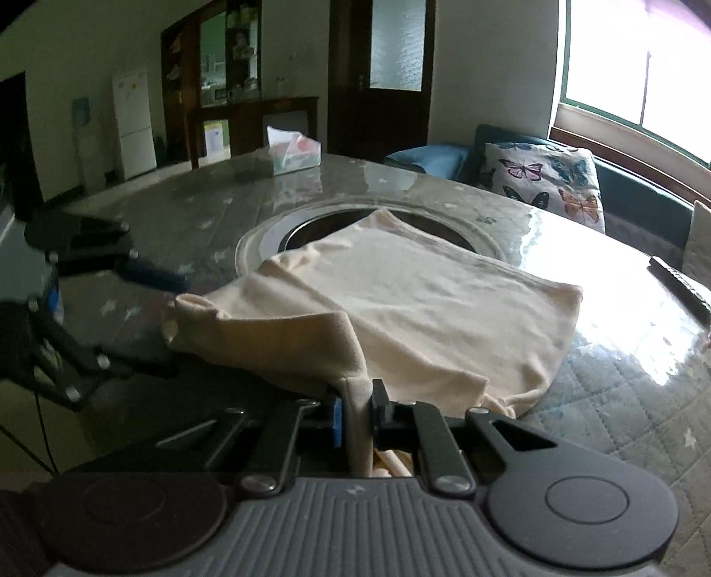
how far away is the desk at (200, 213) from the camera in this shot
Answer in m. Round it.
0.46 m.
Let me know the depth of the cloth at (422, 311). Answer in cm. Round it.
28 cm.
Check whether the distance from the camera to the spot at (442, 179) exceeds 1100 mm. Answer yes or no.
No.
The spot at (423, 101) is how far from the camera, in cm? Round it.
184 cm.
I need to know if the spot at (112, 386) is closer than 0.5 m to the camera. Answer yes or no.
Yes.
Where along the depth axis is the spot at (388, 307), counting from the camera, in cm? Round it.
28 cm.
